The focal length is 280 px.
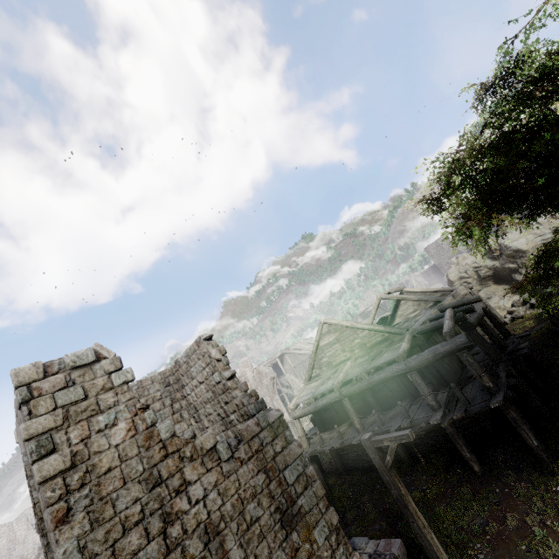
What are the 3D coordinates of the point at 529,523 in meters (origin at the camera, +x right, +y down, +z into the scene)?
(7.32, 7.14, 8.17)

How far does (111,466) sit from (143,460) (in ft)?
2.18

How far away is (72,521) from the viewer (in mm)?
5422

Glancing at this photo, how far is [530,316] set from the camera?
22891 millimetres

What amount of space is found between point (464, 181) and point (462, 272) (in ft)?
105

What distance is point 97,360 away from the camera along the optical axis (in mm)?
7180

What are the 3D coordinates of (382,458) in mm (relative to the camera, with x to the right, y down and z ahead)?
(2719, 4733, 7406)

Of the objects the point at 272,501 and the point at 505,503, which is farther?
the point at 505,503

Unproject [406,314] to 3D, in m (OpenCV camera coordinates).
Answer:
(12.94, 3.51, 28.45)

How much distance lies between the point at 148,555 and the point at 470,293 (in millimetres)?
27453

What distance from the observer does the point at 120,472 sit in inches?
245

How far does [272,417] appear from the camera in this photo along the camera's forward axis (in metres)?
9.09

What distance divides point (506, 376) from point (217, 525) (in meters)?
12.3

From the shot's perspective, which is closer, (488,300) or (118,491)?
(118,491)

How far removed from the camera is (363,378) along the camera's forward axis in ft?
47.3

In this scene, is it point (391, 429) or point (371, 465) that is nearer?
point (391, 429)

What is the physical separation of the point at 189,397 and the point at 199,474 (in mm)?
6150

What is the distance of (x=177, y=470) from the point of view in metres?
6.84

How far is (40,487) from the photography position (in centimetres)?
568

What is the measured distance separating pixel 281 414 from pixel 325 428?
450 inches

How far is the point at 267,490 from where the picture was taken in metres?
7.77

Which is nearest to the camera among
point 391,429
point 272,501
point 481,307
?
point 272,501

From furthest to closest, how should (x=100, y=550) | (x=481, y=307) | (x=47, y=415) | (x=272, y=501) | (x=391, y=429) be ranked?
(x=481, y=307) → (x=391, y=429) → (x=272, y=501) → (x=47, y=415) → (x=100, y=550)
